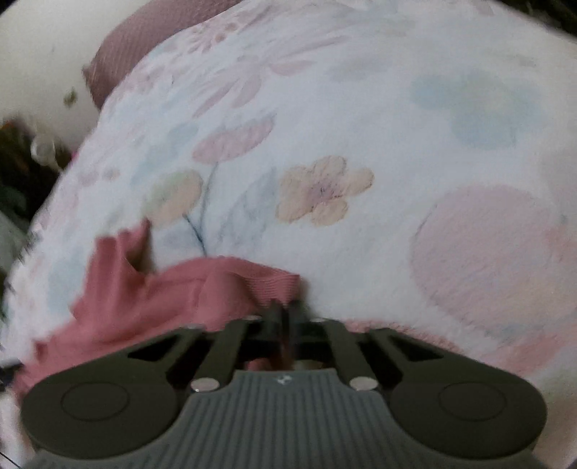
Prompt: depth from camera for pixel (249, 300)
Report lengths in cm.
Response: The depth is 14.3 centimetres.

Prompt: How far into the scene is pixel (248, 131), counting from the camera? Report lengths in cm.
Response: It's roughly 29.0 centimetres from the lens.

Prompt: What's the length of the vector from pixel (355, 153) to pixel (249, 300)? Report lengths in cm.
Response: Somewhere around 14.0 centimetres.

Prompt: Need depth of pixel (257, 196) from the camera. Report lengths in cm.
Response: Roughly 22.0 centimetres.

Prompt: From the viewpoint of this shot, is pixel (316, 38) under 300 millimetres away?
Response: No

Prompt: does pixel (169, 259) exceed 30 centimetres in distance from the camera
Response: No

